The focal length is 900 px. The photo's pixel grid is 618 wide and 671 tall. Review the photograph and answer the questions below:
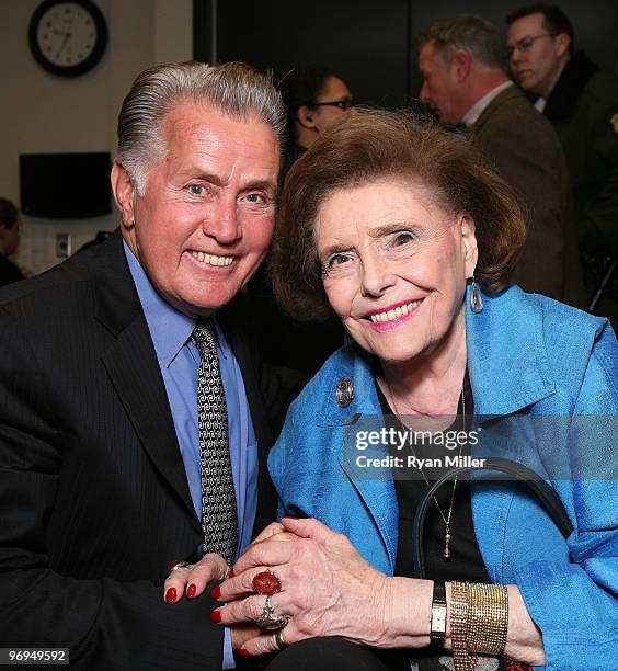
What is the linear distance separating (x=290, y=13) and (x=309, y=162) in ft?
13.2

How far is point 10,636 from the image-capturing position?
1561 millimetres

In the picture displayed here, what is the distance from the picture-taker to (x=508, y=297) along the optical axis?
6.08 feet

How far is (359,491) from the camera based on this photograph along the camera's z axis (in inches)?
69.7

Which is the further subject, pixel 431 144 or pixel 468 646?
pixel 431 144

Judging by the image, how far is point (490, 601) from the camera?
1.52 m

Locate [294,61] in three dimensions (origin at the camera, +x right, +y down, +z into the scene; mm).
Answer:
(-90, -1669, 5512)

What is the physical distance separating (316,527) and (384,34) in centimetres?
440

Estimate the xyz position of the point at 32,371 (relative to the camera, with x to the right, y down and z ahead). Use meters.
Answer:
(-0.50, 0.06, 1.62)

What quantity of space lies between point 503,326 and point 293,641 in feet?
2.38

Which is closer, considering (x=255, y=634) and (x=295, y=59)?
(x=255, y=634)

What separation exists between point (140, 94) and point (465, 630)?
1212 millimetres

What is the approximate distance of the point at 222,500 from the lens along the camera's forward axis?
6.11ft

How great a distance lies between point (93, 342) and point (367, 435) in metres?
0.58

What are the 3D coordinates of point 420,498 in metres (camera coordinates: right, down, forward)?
(0.22, 0.32, 1.80)

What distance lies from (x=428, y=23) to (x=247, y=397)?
3979mm

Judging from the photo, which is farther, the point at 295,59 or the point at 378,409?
the point at 295,59

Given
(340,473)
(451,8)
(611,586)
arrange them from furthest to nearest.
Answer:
1. (451,8)
2. (340,473)
3. (611,586)

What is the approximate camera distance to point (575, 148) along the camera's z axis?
13.3ft

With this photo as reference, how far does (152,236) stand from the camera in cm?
184

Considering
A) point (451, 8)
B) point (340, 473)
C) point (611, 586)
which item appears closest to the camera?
point (611, 586)

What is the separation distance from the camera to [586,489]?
1.56 metres

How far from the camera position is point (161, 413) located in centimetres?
175
